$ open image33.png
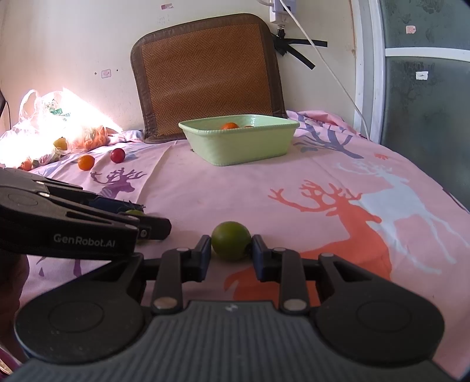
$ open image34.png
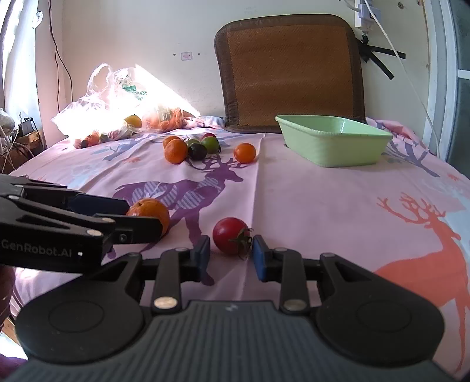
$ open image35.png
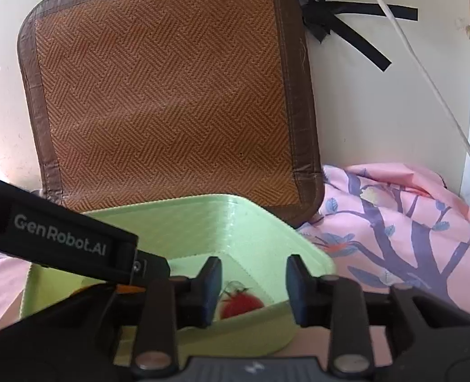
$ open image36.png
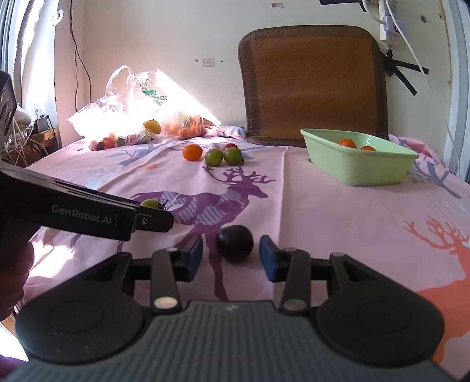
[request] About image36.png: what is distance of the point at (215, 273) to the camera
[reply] ~0.148 meters
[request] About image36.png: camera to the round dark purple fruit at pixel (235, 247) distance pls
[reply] ~0.150 meters
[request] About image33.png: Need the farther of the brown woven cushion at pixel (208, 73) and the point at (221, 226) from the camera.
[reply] The brown woven cushion at pixel (208, 73)
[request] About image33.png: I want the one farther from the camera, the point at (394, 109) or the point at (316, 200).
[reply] The point at (394, 109)
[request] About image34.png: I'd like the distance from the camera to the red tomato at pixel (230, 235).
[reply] ~0.138 meters
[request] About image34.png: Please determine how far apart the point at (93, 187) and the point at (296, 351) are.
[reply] ~0.312 meters
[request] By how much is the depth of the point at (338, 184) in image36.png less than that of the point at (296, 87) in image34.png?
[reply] 0.234 meters
